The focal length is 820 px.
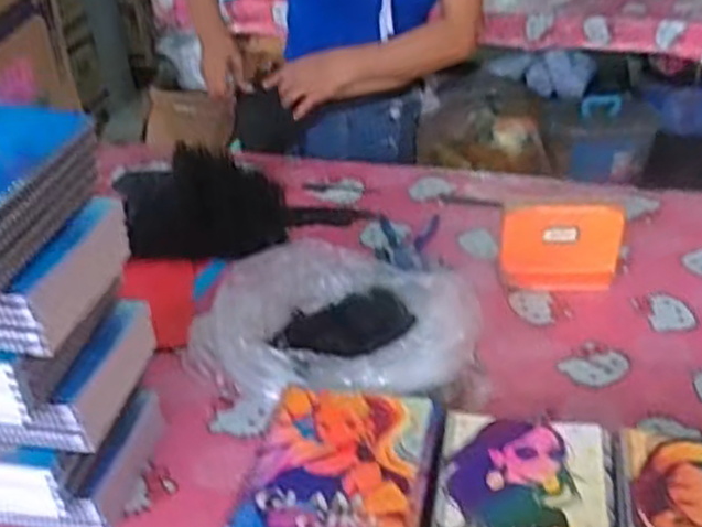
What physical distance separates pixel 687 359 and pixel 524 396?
22.3cm

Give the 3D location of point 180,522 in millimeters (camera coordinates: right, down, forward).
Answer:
(-164, 249, 781)

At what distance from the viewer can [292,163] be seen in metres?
1.387

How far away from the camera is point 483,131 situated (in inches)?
97.08

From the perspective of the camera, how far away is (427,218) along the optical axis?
50.56 inches

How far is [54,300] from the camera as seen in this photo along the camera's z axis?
2.117ft

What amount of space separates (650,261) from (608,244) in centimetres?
12.0

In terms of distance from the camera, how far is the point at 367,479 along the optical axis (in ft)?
2.371

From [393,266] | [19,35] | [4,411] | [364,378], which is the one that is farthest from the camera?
[19,35]

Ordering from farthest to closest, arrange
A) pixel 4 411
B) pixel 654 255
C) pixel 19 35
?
pixel 19 35, pixel 654 255, pixel 4 411

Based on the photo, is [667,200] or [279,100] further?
[279,100]

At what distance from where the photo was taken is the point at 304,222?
1.254 metres

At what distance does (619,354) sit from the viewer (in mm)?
985

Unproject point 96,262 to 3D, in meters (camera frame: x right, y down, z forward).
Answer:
(-0.207, 0.002, 0.698)

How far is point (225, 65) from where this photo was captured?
1.524m

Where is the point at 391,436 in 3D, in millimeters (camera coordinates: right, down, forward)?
(39, 164, 767)

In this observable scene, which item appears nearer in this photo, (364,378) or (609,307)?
(364,378)

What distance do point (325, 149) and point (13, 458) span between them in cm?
91.2

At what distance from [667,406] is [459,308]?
0.267 m

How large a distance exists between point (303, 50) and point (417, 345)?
801 mm

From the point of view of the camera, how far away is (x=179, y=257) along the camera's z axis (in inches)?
46.96

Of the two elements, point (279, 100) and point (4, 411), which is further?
point (279, 100)

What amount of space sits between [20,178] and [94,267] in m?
0.094
